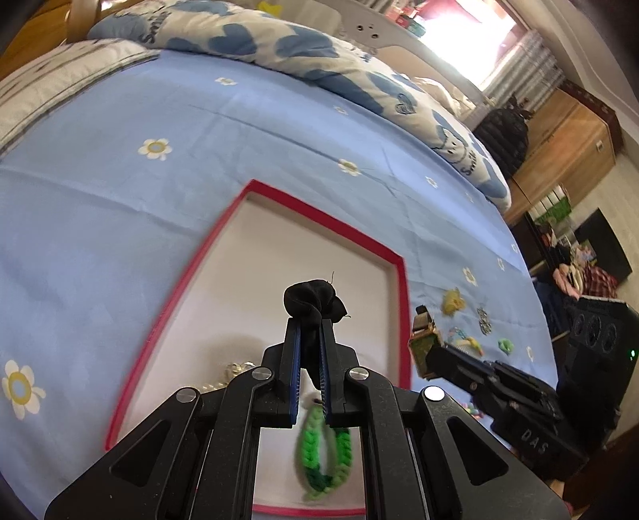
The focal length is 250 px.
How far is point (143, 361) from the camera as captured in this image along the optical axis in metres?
0.123

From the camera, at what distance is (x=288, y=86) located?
0.544 m

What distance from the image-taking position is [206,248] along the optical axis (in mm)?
195

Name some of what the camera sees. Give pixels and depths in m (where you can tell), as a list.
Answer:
- black scrunchie (313,300): 0.127 m
- red-rimmed box (319,226): 0.290 m
- watch (423,340): 0.151 m
- silver chain (484,319)
- green braided band (324,456)

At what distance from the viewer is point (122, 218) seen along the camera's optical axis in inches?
7.22

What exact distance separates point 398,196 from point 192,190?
1.198ft

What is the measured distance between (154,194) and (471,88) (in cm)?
178.4

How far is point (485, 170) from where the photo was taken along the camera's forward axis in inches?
33.23

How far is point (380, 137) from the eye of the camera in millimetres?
605

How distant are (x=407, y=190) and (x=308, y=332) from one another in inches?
18.38

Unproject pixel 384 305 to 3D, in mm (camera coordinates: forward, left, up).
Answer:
(276, -89, -48)

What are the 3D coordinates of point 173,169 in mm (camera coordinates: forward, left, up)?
(243, 157, 110)

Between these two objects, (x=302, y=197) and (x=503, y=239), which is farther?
(x=503, y=239)

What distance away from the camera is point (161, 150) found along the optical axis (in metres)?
0.248

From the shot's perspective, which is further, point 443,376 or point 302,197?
point 302,197

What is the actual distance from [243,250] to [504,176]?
2479 millimetres

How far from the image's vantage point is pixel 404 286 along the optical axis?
276 millimetres

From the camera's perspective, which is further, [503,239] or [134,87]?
[503,239]
